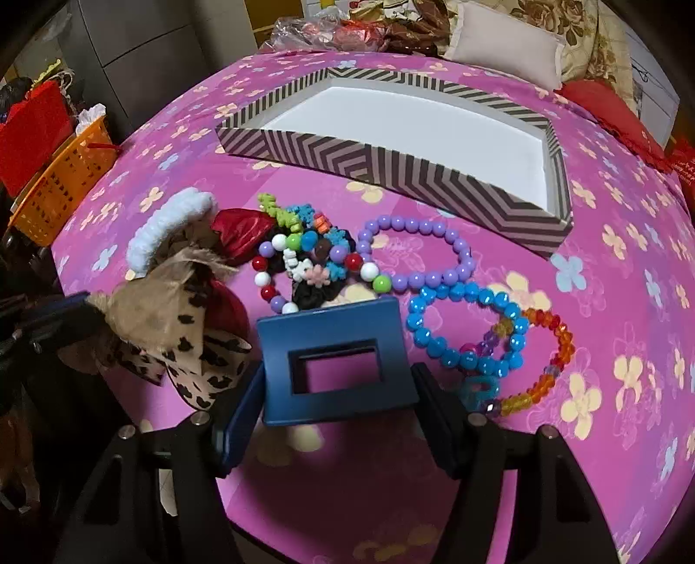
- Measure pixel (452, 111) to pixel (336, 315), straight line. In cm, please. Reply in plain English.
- Estimated: 31.1 centimeters.
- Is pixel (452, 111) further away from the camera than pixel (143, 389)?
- Yes
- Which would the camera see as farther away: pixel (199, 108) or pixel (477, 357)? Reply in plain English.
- Pixel (199, 108), I'd say.
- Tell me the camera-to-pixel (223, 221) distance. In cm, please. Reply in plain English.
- Somewhere near 16.8 centimeters.
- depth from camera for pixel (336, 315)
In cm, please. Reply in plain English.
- Approximately 11.3 centimeters.
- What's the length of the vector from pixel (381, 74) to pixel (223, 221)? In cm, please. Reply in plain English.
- Roughly 31.2 centimeters.
